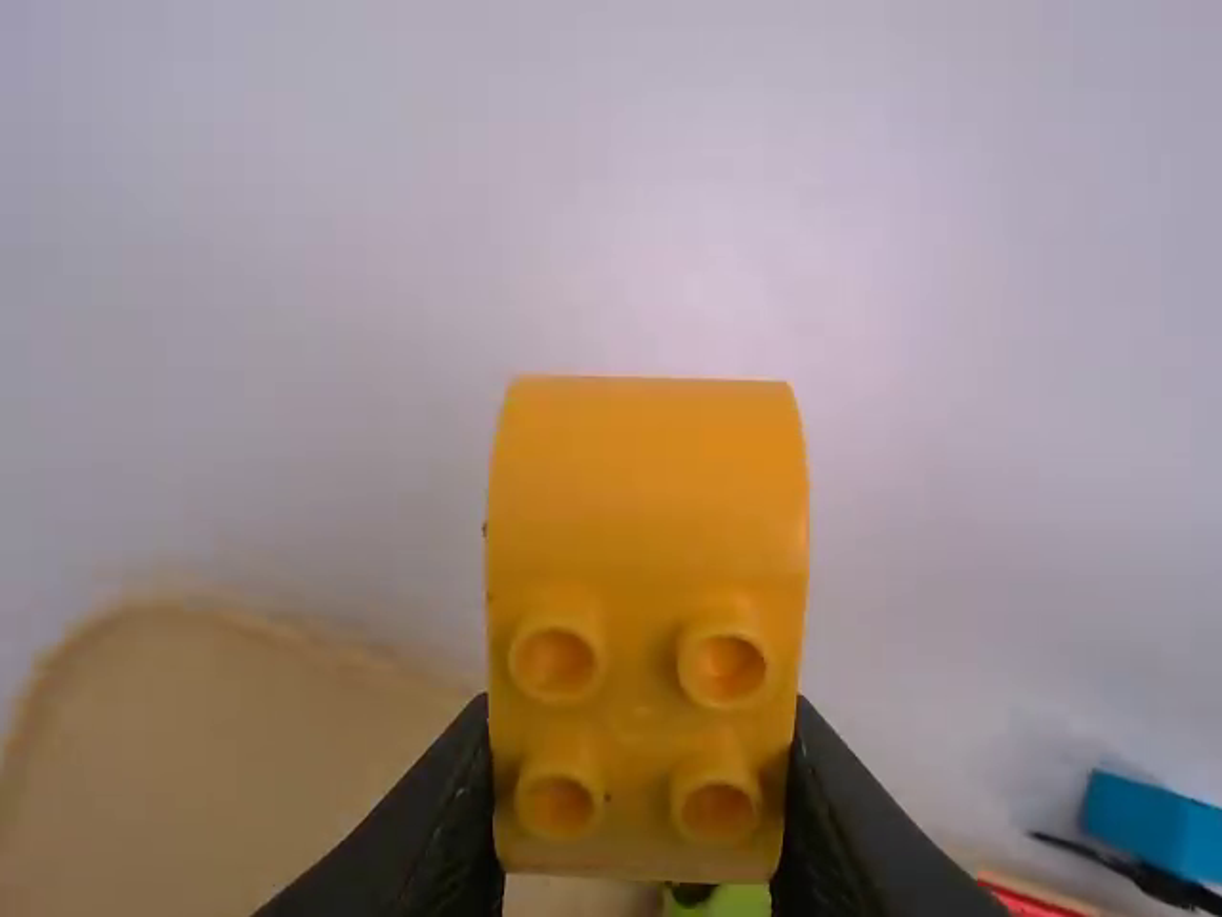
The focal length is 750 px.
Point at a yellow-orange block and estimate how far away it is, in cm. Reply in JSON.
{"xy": [646, 497], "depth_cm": 6.8}
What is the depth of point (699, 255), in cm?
20.6
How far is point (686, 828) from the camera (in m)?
0.073
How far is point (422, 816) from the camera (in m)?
0.063
